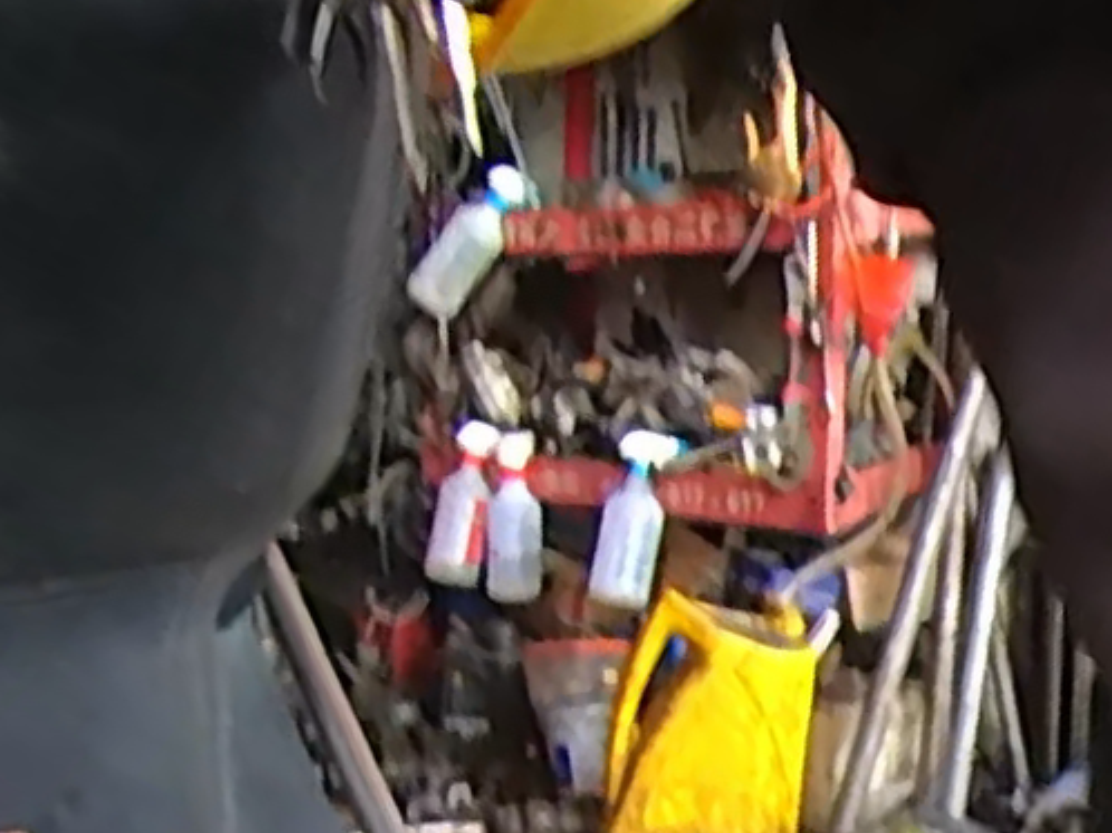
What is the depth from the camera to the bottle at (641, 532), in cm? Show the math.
Edge pixels: (652, 431), (613, 609)
Real size across the view ≈ 23.3 cm
Size in the image = √((652 − 613)² + (609 − 431)²) = 182 px
Focal length ≈ 1440 px
Depth = focal length × real size / size in the image = 1440 × 23.3 / 182 = 184.4 cm
